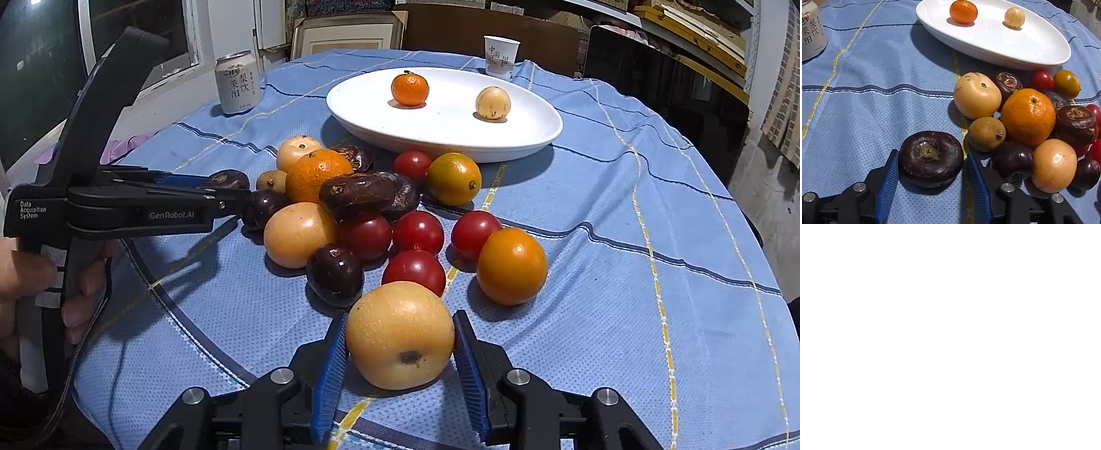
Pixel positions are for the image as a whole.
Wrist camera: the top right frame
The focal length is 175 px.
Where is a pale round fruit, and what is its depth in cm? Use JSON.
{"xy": [1014, 17], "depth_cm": 24.8}
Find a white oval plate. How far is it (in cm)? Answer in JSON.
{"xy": [992, 55], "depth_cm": 16.2}
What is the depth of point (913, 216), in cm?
9.9
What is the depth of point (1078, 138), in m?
0.098
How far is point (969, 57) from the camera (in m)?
0.213
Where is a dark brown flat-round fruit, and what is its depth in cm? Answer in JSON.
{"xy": [931, 163], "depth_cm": 10.4}
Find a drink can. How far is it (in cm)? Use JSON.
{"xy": [804, 34], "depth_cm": 17.9}
